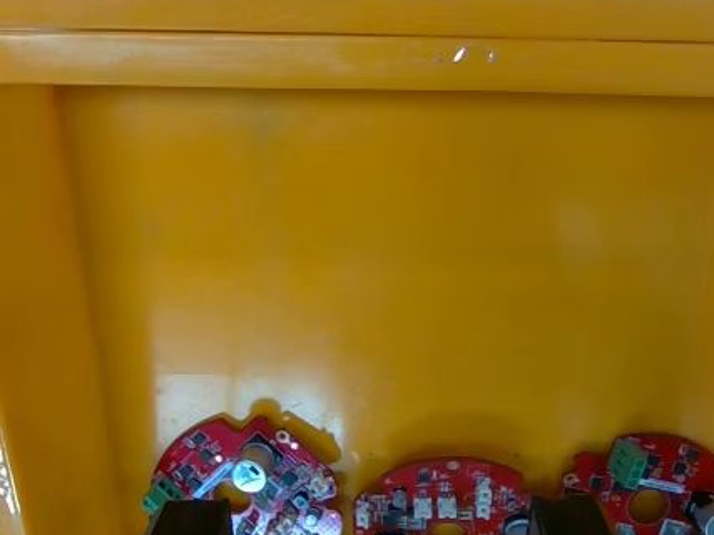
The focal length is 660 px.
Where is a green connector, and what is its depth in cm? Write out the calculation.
Position in the image: (627, 463)
Edges: (619, 482), (635, 443)
Span in pixels = √((635 - 619)² + (482 - 443)²) = 42 px
Real span ≈ 1.9 cm
Depth = focal length × real span / span in pixels = 660 × 1.9 / 42 = 29.9 cm
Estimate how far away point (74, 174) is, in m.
0.261
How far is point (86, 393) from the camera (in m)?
0.281
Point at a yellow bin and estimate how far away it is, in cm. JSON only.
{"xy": [341, 107], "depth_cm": 25.3}
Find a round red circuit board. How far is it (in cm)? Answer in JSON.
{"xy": [285, 527], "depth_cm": 30.6}
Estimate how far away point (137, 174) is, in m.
0.262
